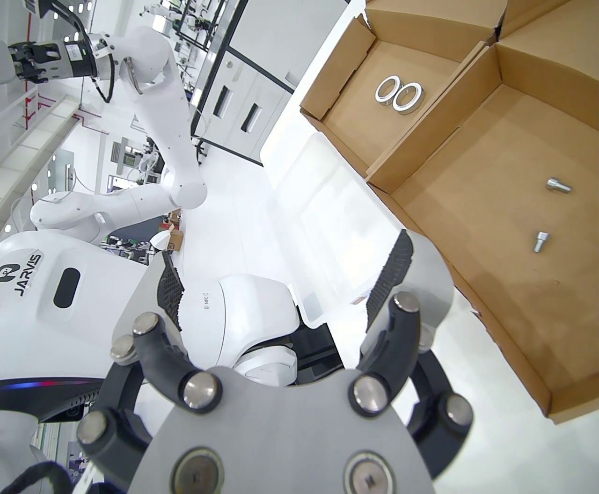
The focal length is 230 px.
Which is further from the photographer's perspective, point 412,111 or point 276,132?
point 276,132

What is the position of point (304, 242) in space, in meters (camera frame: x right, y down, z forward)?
(0.034, 0.011, 0.506)

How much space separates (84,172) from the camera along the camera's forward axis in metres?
5.568

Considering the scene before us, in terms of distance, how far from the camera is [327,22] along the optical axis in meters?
0.799

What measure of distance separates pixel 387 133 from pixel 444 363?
0.376 m

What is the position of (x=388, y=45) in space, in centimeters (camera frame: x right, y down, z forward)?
(20.6, -39.6, 43.6)

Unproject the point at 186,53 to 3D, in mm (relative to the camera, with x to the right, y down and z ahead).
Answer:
(-2110, -3815, 4492)

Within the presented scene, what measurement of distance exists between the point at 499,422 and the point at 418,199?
11.23 inches

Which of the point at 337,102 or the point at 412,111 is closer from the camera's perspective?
the point at 412,111

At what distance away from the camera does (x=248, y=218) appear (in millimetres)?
2554

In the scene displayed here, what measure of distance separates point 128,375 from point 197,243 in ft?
13.747

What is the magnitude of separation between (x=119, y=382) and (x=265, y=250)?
204.2 centimetres

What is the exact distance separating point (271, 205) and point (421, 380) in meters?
0.462

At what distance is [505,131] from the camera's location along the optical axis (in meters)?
0.257

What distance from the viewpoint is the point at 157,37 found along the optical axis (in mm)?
394

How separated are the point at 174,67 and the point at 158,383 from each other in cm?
58.0

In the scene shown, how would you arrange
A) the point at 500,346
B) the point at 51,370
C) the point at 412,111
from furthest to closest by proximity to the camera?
the point at 412,111, the point at 51,370, the point at 500,346

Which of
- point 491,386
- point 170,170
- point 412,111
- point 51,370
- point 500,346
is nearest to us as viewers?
point 500,346

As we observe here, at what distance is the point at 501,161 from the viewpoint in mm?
256

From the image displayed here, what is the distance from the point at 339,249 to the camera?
443 mm

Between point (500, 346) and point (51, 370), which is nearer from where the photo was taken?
point (500, 346)

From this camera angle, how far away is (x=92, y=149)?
5.628 m

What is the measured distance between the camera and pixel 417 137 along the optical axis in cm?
30.3
